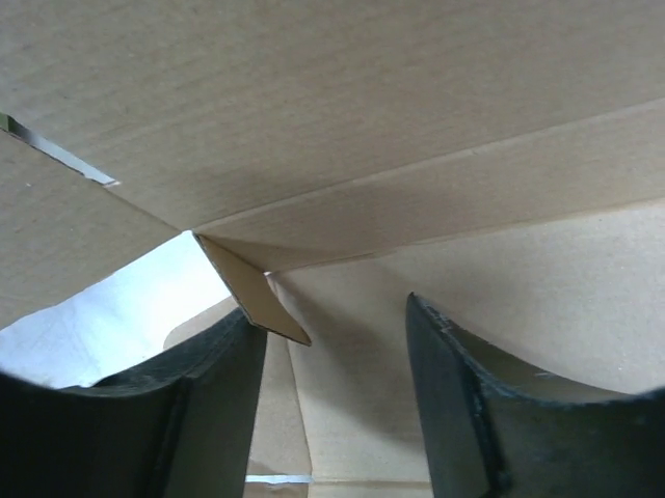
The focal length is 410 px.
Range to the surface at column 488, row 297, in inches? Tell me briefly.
That's 5.9 inches.

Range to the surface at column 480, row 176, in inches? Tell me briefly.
That's 4.3 inches.

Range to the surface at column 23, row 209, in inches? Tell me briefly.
That's 3.6 inches.

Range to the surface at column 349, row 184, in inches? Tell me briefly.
That's 4.3 inches.

